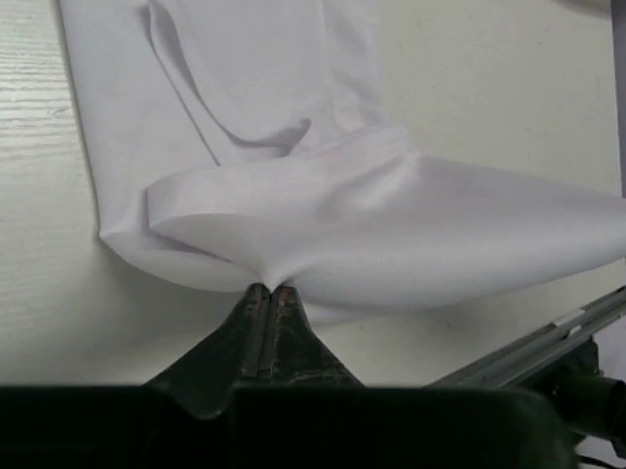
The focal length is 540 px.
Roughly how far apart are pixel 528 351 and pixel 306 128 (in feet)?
1.17

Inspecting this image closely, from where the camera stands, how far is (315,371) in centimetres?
8.5

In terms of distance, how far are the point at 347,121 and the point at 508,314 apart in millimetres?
276

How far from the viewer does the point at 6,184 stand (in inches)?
9.60

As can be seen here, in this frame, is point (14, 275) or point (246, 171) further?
point (246, 171)

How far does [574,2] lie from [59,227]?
24.42 inches

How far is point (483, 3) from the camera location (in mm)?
502

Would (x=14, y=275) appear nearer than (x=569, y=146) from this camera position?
Yes

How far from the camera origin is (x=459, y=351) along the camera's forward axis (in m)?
0.48

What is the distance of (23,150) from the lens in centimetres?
24.9

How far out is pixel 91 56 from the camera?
269mm

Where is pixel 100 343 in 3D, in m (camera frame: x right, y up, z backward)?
(-0.111, -0.057, -0.273)

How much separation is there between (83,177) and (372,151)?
0.18 metres

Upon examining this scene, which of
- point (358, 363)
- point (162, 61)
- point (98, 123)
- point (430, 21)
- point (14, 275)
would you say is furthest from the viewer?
point (430, 21)

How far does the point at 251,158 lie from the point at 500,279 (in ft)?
0.62

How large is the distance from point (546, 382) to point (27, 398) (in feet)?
2.01

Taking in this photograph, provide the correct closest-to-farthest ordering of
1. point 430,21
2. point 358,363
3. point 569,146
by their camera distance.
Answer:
1. point 358,363
2. point 430,21
3. point 569,146

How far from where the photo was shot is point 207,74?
31.3 cm

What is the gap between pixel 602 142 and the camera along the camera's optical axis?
0.67m

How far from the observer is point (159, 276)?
11.05 inches

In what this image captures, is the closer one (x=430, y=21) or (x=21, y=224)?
(x=21, y=224)

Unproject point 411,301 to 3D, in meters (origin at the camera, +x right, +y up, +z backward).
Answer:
(0.031, -0.021, -0.172)

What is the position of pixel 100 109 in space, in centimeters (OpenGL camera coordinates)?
(-11.0, 6.5, -27.2)
